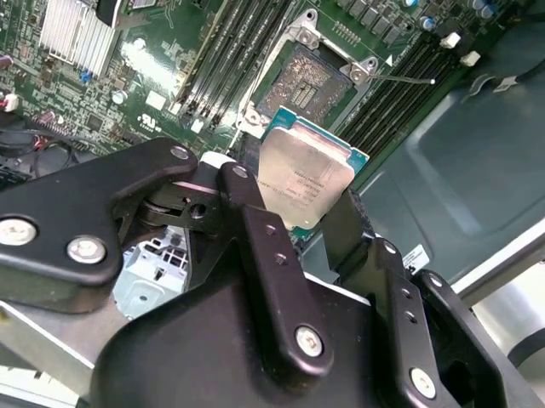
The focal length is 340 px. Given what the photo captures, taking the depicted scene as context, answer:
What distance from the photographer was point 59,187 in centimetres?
7.1

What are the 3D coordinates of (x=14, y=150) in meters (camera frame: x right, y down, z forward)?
(-0.217, -0.044, 0.282)

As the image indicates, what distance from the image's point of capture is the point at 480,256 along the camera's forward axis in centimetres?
16.0

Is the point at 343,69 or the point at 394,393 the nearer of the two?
the point at 394,393

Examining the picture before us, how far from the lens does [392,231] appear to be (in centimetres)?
23.9

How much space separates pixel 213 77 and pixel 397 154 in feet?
0.527

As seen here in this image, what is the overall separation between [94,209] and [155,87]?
0.718ft

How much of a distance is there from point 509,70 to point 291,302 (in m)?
0.234

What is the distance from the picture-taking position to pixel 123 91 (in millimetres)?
264

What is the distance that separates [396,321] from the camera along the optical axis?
80 mm

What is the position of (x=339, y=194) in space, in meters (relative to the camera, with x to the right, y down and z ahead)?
(0.030, -0.004, 0.151)

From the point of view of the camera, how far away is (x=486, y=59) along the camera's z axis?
23.9cm

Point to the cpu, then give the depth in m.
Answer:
(306,180), 0.148 m

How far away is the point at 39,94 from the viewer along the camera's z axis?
267 mm

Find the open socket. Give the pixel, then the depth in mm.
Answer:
[311, 81], 254 mm

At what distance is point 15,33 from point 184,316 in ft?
0.941

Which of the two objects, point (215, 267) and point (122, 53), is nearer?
point (215, 267)

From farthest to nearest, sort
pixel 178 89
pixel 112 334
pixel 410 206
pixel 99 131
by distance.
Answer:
pixel 99 131
pixel 178 89
pixel 410 206
pixel 112 334

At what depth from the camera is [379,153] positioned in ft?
0.929
